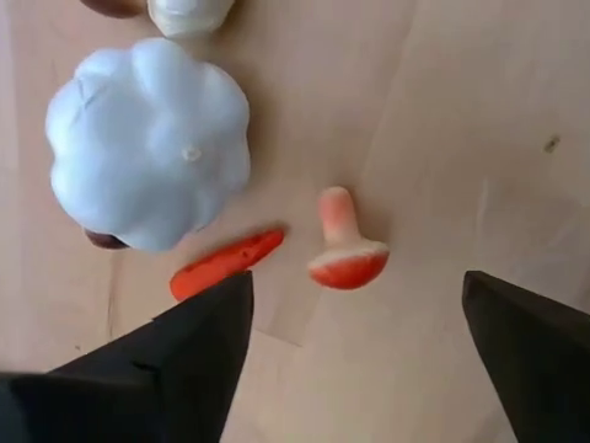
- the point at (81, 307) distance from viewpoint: 20.1 centimeters
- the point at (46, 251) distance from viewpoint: 19.5 centimeters
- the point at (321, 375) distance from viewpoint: 17.7 centimeters
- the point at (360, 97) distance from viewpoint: 13.3 centimeters
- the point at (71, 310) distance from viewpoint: 20.3 centimeters
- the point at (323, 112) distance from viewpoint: 13.9 centimeters
